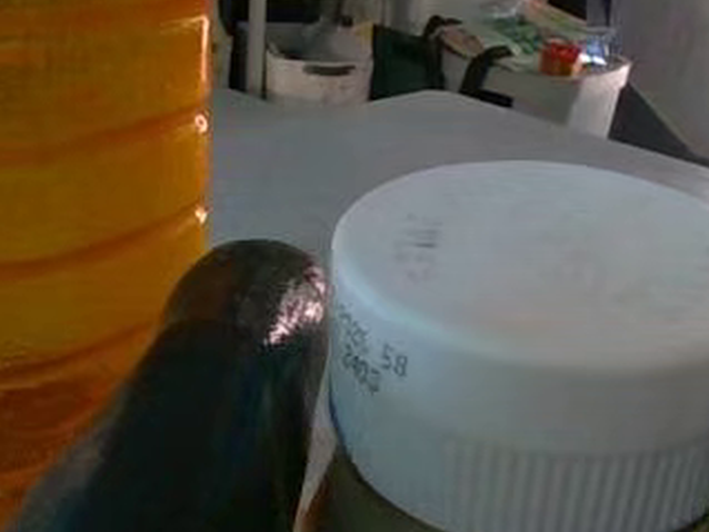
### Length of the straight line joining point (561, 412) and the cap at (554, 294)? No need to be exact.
~1 cm.

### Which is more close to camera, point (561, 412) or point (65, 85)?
Point (561, 412).

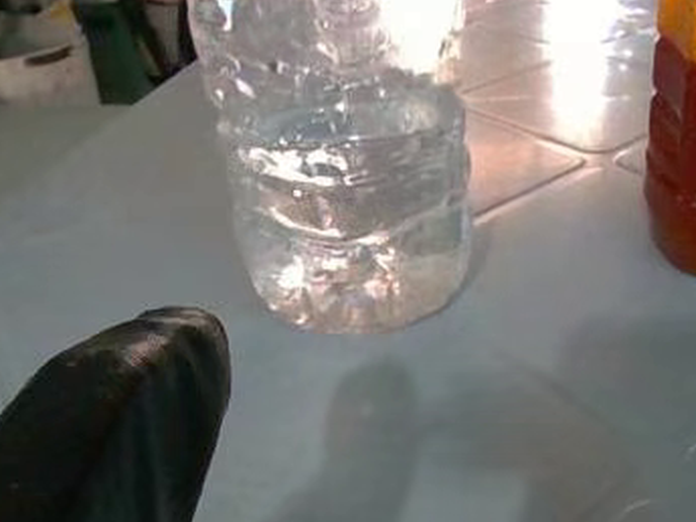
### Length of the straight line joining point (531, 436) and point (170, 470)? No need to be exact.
~12 cm.

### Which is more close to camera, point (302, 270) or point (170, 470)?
Point (170, 470).

